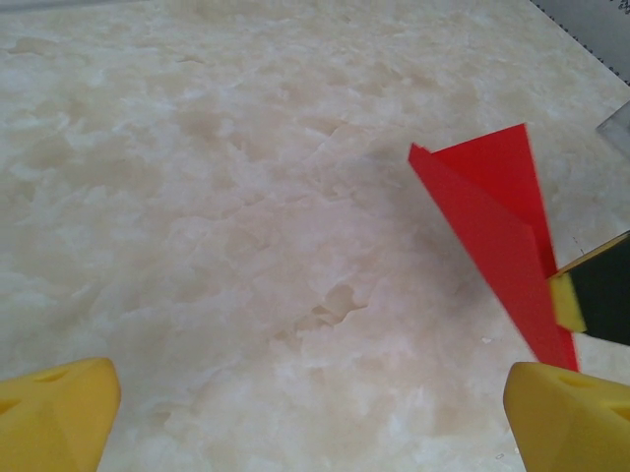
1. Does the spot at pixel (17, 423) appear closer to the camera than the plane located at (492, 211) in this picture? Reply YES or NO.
YES.
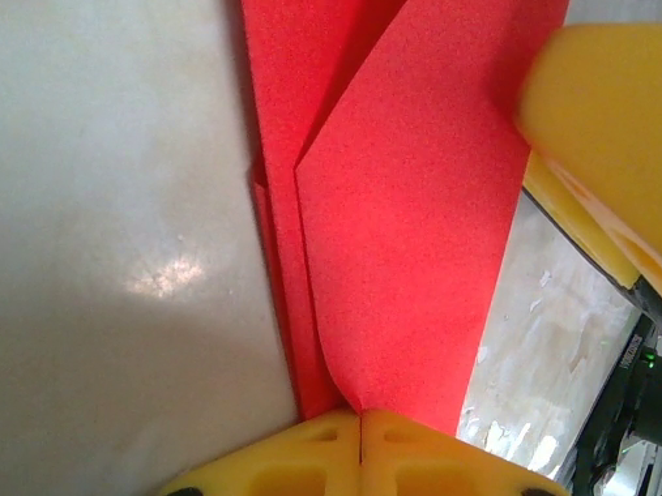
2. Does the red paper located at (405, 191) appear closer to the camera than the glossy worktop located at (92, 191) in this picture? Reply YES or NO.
NO.
